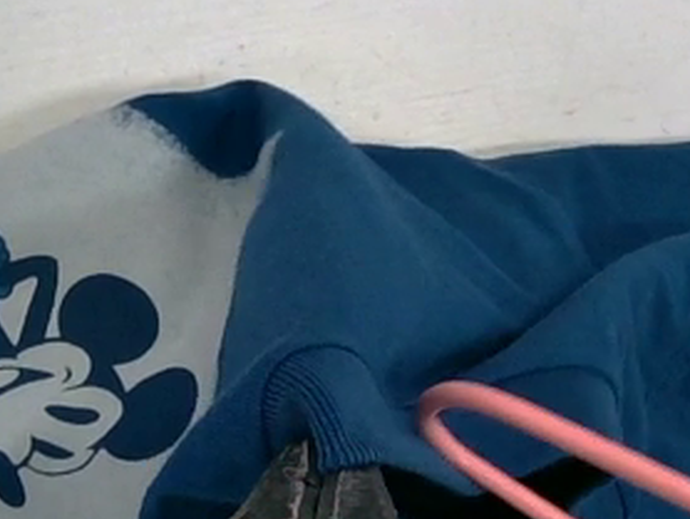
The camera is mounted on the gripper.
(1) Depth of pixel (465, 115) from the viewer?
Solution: 14.0 inches
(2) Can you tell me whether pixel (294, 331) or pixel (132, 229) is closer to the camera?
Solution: pixel (294, 331)
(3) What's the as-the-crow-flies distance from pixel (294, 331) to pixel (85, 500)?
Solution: 4.7 inches
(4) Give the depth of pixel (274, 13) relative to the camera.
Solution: 13.5 inches
